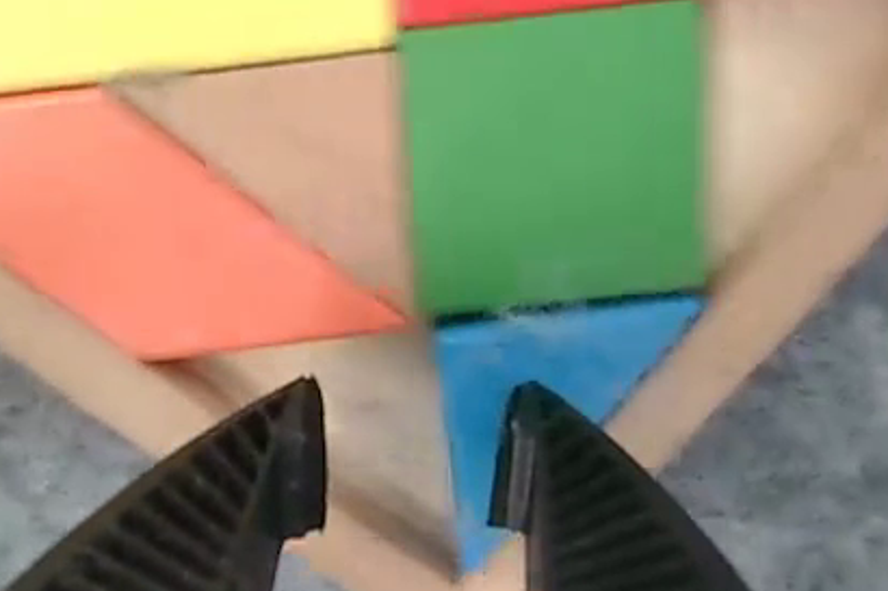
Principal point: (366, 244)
Q1. Suppose the camera sits at the origin with axes x right, y down, z forward. Where, in meters, is the blue triangle?
A1. [0.032, 0.015, 0.142]

Q2. In meters, what is the displacement from the camera's optical center to the green square? Use the axes x right, y down, z forward.
A2. [0.026, -0.017, 0.135]

